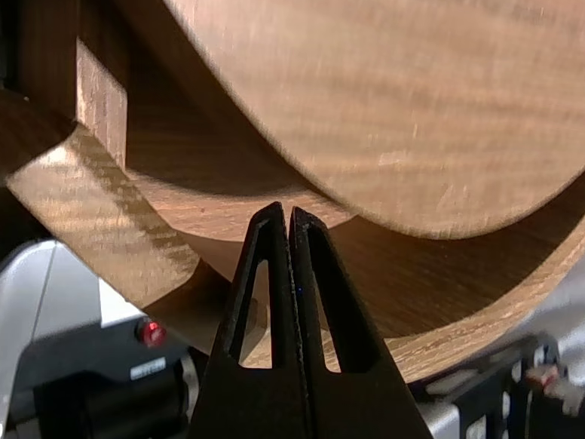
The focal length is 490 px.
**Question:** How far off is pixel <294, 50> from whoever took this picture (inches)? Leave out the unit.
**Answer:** 4.3

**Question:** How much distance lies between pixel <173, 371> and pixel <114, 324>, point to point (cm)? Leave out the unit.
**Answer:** 11.3

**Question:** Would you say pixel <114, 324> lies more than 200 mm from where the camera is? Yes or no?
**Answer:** yes

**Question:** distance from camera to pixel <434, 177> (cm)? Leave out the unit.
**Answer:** 16.2

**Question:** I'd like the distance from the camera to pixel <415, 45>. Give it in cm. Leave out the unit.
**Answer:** 13.7

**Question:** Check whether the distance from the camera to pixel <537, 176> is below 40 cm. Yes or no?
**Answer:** yes

